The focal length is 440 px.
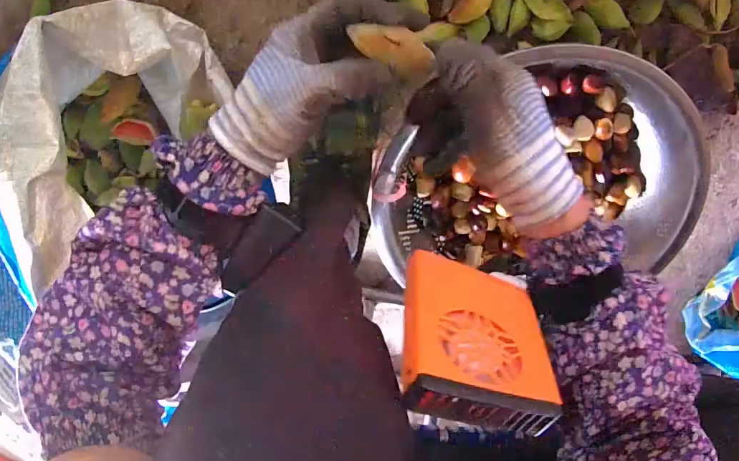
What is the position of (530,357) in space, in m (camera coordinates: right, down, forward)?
(0.089, 0.073, 0.230)

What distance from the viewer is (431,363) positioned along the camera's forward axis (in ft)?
0.67

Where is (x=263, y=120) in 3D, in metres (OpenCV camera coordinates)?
(-0.063, -0.064, 0.250)

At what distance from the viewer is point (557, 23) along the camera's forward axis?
365 mm

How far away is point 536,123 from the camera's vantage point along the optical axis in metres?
0.24

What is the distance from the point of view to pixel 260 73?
248mm

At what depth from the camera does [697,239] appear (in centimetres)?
56.3

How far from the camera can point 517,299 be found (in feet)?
0.89

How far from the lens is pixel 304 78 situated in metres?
0.24

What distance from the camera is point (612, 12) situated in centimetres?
36.0

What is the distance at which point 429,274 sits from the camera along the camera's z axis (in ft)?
0.85
